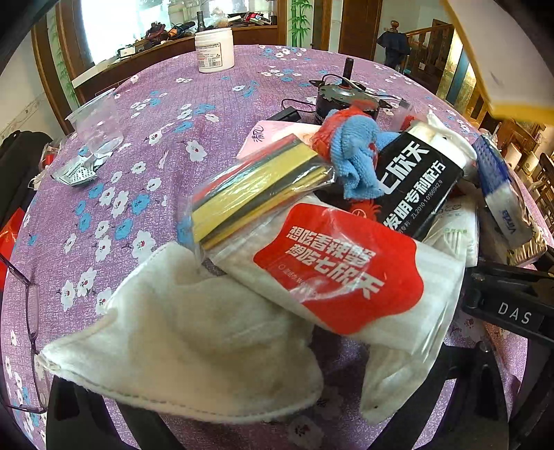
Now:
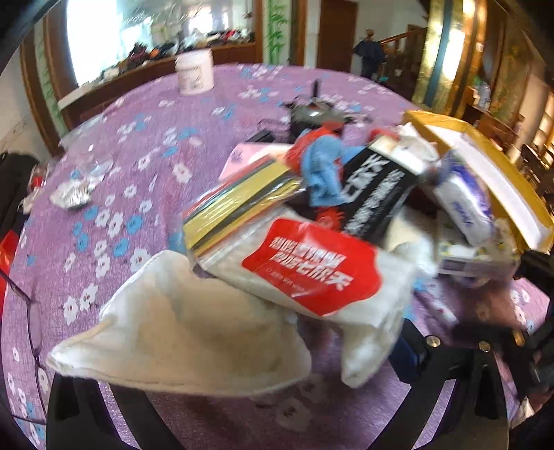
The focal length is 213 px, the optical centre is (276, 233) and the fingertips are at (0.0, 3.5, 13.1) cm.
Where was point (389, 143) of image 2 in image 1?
[427, 130]
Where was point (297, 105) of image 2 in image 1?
[326, 83]
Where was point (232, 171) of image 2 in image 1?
[252, 150]
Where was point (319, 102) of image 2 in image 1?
[349, 83]
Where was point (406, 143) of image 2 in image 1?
[444, 132]
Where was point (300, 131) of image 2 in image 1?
[328, 111]
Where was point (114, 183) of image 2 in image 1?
[123, 160]
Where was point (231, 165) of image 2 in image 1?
[250, 143]
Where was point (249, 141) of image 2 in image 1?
[271, 119]
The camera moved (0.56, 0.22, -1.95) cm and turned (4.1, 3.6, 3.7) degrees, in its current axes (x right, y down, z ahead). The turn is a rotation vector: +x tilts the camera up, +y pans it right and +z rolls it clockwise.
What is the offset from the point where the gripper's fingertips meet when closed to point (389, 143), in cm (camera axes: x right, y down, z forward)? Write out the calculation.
Match in image 1: (427, 130)
Lens distortion: too large to triangulate
Depth ≈ 13.7 cm
Right of the camera ≈ 8.7 cm
Down from the camera ≈ -6.9 cm
Offset = (right, down, depth) - fingertips = (8.7, -6.9, 13.7) - (0.0, 3.5, 13.1) = (8.7, -10.4, 0.6) cm
If I closed now, would that point be between the fingertips? no
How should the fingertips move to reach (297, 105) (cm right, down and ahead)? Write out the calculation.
Match in image 1: (326, 83)
Lens distortion: too large to triangulate
Depth ≈ 18.8 cm
Right of the camera ≈ 2.2 cm
Down from the camera ≈ -13.0 cm
Offset = (right, down, depth) - fingertips = (2.2, -13.0, 18.8) - (0.0, 3.5, 13.1) = (2.2, -16.5, 5.7) cm
If I closed now, would that point be between the fingertips? no
